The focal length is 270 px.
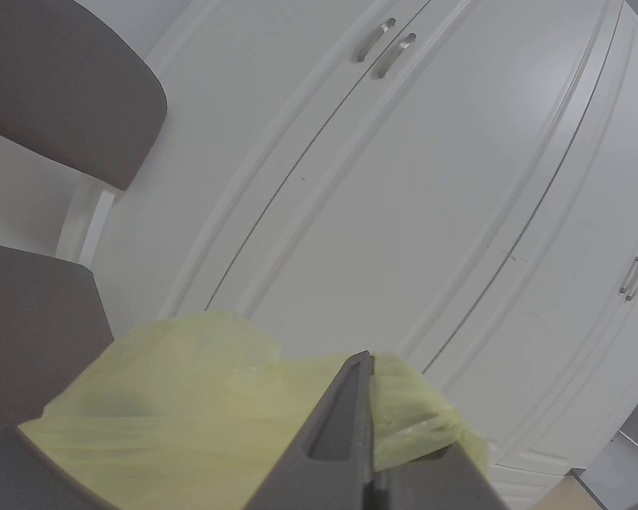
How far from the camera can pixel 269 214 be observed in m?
0.433

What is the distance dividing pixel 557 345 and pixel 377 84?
0.658m

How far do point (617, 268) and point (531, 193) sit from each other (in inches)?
13.30

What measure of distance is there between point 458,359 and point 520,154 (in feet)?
1.331

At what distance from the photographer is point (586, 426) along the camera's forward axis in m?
0.471

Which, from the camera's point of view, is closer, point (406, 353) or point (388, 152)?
point (388, 152)

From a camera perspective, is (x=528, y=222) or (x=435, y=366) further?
(x=435, y=366)

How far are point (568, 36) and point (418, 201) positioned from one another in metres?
0.539

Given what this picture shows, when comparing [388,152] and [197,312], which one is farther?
[197,312]

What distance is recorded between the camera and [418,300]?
435mm

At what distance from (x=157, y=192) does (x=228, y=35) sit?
1.013ft

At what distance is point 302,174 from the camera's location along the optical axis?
16.34 inches

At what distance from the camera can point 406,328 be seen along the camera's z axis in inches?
17.60

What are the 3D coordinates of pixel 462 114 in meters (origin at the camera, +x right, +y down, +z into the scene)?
(0.236, -0.236, 0.365)

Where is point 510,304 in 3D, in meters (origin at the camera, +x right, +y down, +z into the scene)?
(0.356, 0.106, 0.420)

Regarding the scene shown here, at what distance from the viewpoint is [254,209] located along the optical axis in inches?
17.08

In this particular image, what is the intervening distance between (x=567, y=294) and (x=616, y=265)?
0.574ft

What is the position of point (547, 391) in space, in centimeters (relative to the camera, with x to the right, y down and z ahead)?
(51.9, 35.2, 45.4)

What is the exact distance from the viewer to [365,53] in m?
0.357

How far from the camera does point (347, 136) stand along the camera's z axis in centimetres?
39.6

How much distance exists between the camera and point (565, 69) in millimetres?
310
